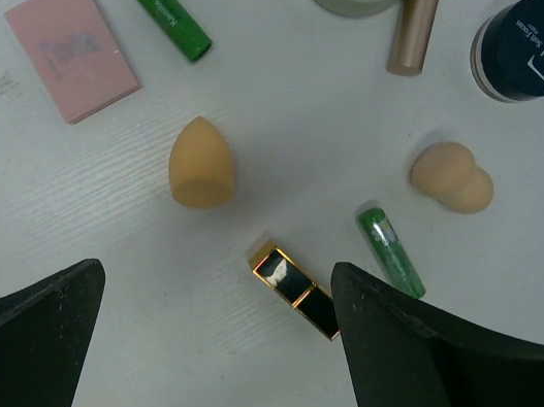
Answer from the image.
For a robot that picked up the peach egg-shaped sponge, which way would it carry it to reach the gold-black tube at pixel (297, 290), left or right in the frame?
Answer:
right
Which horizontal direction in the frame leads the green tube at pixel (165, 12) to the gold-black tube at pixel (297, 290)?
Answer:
right
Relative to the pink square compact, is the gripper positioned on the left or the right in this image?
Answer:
right
